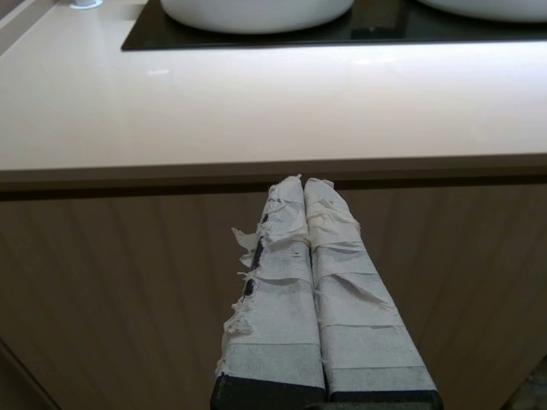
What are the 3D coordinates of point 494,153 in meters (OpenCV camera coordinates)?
(0.210, -0.049, 0.410)

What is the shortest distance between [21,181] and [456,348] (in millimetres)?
616

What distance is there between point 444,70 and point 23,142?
494 mm

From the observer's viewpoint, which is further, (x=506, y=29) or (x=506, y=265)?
(x=506, y=29)

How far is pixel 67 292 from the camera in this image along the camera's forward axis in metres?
0.504

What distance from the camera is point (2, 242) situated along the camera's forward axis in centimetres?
44.6

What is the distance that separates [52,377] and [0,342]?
0.329 feet

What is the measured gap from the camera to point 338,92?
50.2 centimetres

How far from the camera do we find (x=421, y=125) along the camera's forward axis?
0.447m

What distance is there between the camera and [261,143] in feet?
1.387

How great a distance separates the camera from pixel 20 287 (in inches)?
19.55

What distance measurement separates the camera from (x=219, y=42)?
0.615 meters

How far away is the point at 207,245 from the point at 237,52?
0.285m

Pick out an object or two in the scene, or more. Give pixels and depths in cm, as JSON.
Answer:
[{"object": "closed ribbed door", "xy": [109, 294], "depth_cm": 50.9}]

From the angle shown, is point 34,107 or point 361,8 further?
point 361,8

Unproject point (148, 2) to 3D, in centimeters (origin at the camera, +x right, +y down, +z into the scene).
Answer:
(-21.9, -35.4, 75.2)

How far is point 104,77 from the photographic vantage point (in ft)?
1.751

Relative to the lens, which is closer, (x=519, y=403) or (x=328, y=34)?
(x=328, y=34)
